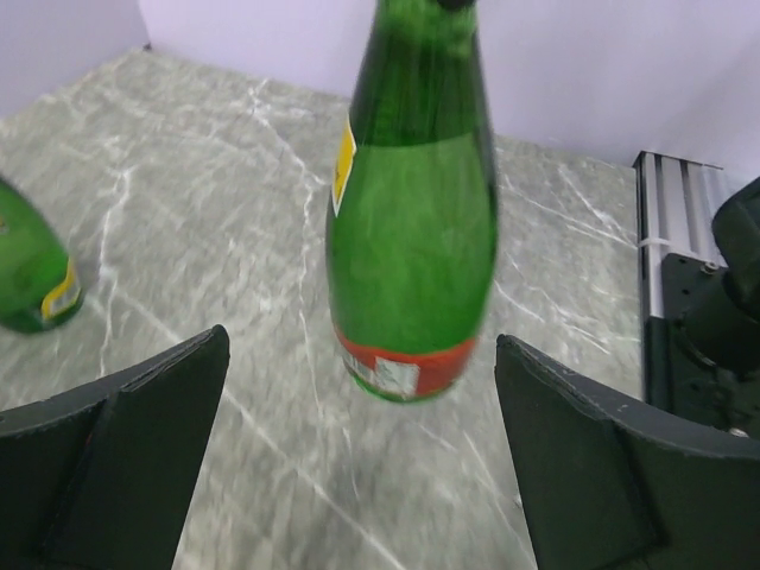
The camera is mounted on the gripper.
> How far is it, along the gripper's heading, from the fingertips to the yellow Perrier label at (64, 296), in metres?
About 0.124 metres
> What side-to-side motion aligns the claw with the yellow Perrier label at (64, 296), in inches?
Left 8.8 inches
